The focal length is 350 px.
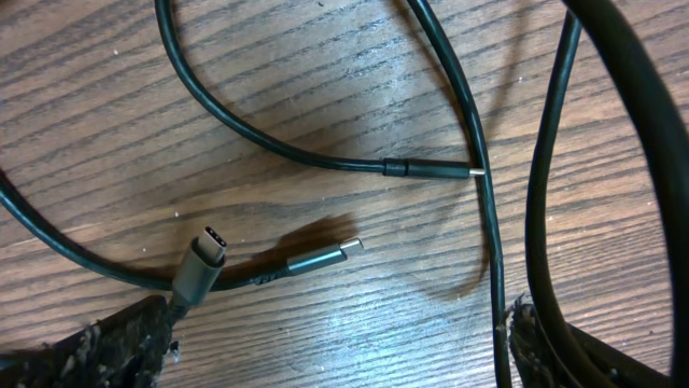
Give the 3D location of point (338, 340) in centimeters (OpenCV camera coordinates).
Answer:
(-0.3, 6.1, 14.7)

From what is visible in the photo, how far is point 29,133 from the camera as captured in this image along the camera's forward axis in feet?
0.396

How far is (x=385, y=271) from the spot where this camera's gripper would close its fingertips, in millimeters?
48

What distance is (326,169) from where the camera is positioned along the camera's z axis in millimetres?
129

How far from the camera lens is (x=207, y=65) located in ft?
0.389

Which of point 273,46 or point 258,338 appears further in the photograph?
point 258,338

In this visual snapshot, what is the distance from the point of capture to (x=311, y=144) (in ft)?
0.416

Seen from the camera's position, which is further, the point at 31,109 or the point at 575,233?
the point at 575,233

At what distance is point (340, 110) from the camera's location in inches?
4.90

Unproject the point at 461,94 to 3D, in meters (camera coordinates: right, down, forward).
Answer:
(0.041, -0.035, 0.122)

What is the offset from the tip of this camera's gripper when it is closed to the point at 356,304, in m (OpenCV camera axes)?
(0.006, 0.011, 0.048)

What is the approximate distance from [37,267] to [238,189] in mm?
84

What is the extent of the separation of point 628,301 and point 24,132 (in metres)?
0.246

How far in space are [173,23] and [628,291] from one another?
0.207 metres

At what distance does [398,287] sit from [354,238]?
0.092 feet

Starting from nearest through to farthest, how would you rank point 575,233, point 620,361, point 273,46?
1. point 620,361
2. point 273,46
3. point 575,233

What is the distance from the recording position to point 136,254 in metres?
0.133

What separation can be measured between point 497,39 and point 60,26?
0.147 meters

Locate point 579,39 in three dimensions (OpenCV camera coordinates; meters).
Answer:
(0.083, -0.055, 0.123)

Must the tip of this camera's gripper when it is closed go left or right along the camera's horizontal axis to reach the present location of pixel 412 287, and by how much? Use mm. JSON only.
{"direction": "right", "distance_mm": 28}

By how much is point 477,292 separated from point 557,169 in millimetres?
58

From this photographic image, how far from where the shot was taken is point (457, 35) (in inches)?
4.75

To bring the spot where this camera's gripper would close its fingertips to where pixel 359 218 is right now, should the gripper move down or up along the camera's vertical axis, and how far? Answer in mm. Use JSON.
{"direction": "up", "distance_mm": 25}

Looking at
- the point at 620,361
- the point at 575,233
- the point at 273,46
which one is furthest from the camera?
the point at 575,233

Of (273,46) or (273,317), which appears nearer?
(273,46)

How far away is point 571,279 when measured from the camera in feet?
0.479

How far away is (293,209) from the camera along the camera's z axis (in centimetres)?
13.2
